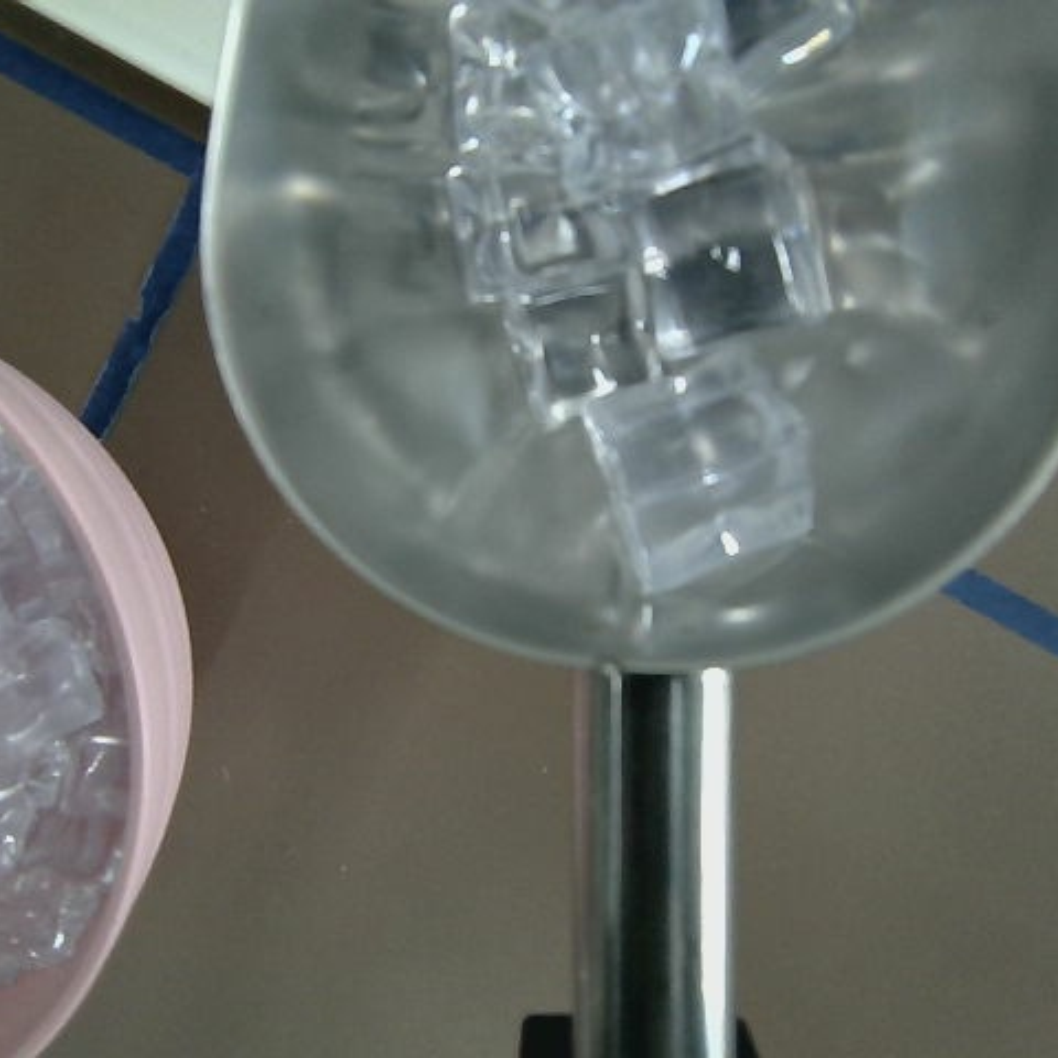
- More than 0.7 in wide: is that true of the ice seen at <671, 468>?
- yes
